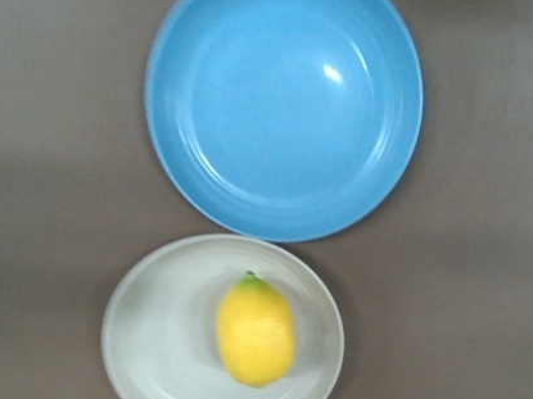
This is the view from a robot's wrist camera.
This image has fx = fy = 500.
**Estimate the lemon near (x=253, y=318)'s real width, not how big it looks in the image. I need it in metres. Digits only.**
0.058

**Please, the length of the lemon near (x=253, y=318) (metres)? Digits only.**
0.084

